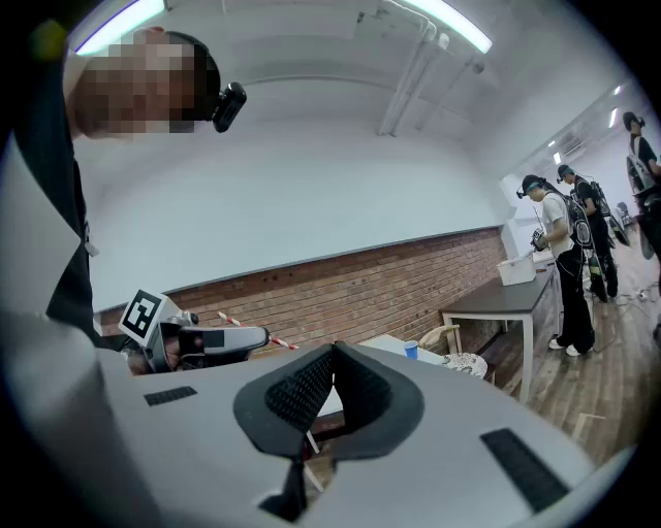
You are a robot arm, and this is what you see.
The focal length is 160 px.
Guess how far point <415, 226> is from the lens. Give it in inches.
51.0 in
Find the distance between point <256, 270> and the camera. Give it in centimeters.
101.4 cm
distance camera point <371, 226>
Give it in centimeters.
121.2 cm
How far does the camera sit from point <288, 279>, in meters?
1.158 m
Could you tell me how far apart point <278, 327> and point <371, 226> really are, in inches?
41.8 in
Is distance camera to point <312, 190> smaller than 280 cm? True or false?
True
